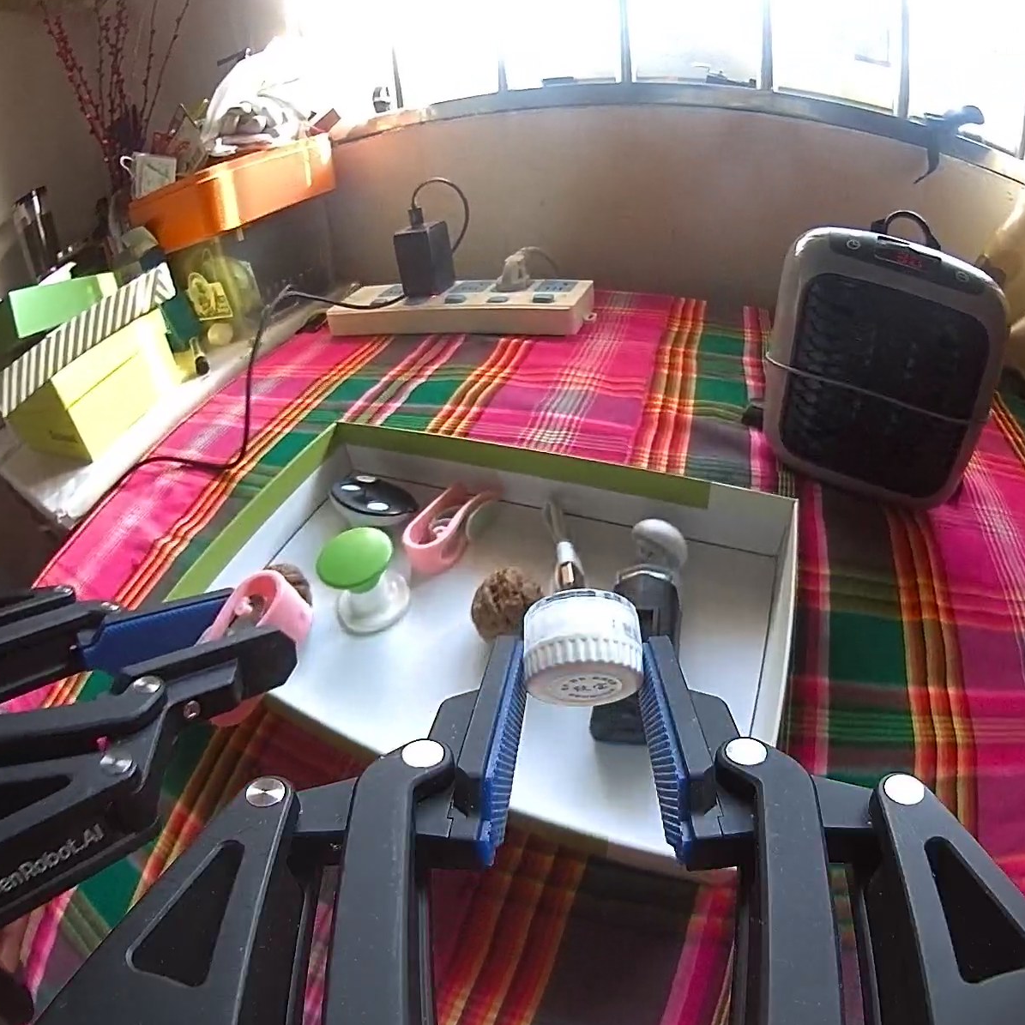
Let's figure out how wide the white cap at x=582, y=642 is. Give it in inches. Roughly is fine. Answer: ~1 inch
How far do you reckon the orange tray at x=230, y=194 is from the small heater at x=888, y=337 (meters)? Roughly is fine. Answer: ~0.58 meters
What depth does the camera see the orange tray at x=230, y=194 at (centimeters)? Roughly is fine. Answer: ~38 centimeters
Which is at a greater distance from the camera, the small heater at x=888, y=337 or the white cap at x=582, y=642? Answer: The small heater
